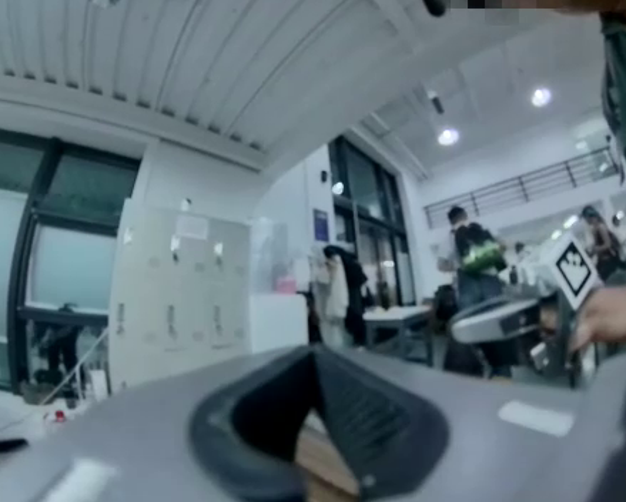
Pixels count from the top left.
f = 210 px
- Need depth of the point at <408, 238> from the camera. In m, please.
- 5.69 metres
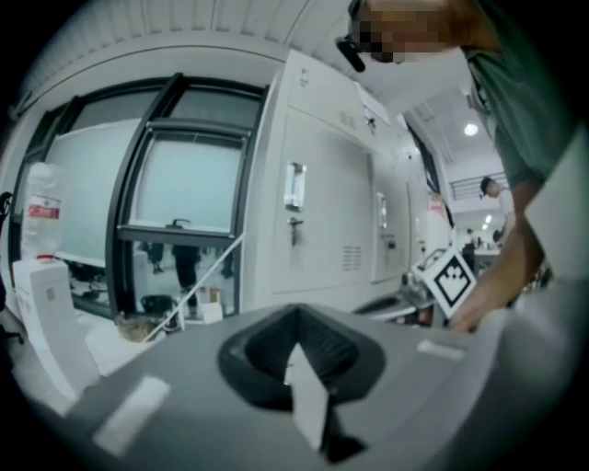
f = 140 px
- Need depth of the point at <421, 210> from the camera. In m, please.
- 0.57 metres
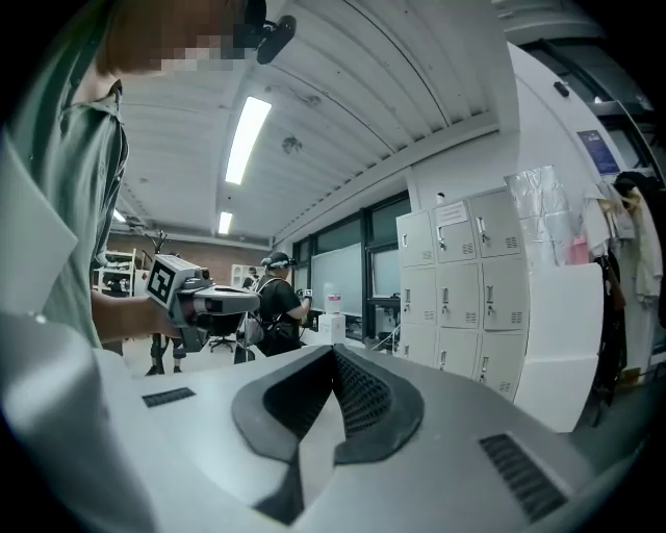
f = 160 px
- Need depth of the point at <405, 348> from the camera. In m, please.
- 1.13 metres
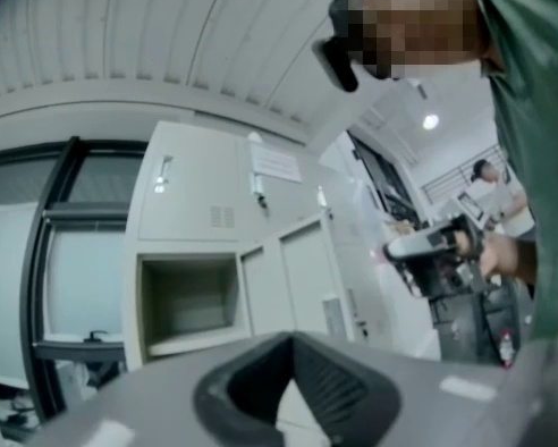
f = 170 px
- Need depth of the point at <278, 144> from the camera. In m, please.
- 1.56 metres
